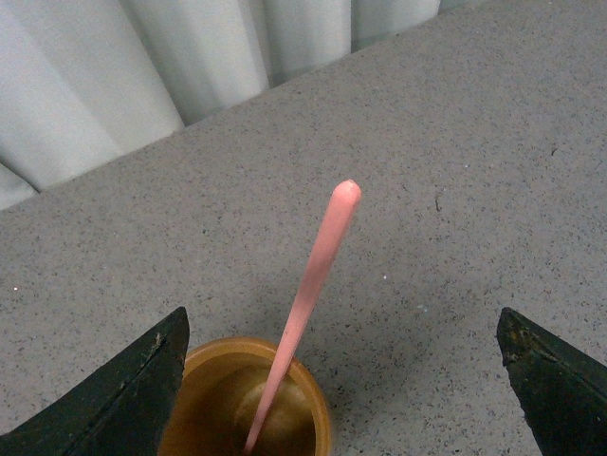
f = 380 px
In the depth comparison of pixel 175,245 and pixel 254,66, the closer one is pixel 175,245.
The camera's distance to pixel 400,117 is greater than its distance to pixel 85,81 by 6.7 cm.
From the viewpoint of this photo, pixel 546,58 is 40.6 cm away.
